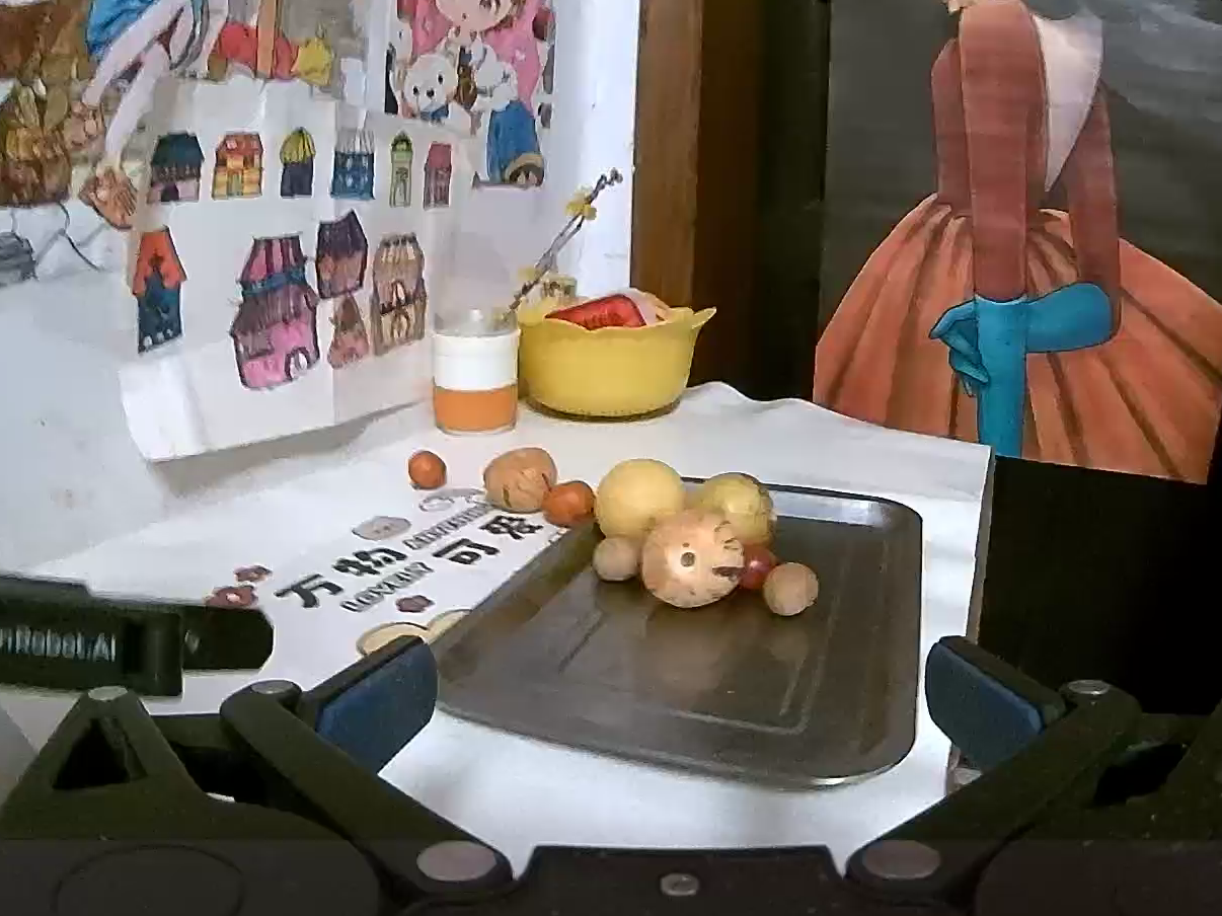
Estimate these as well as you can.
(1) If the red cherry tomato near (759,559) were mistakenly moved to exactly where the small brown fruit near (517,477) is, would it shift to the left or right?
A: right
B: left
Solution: B
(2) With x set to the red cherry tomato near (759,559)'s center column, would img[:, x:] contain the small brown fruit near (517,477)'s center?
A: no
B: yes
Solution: A
